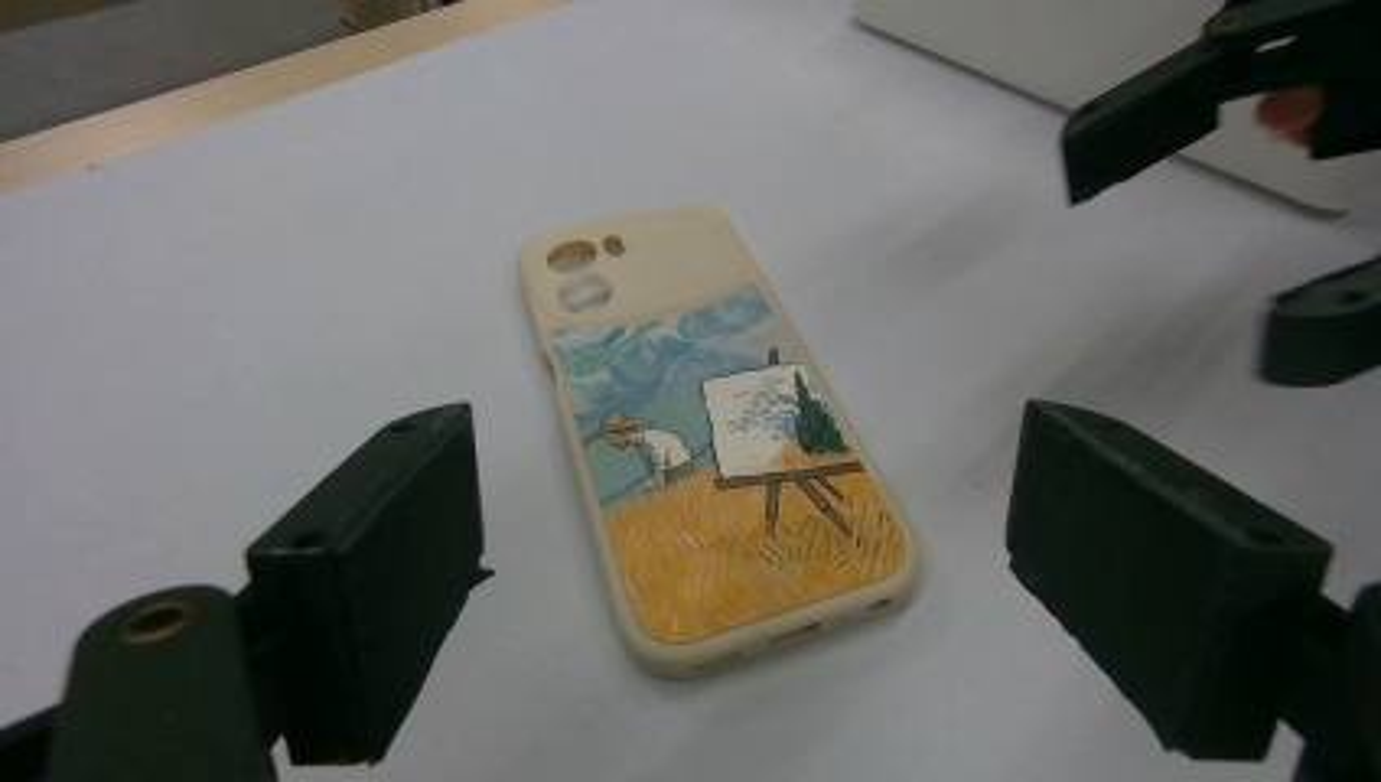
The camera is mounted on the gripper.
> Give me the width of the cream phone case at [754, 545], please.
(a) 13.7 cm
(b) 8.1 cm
b
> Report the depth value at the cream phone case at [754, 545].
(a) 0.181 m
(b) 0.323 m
a
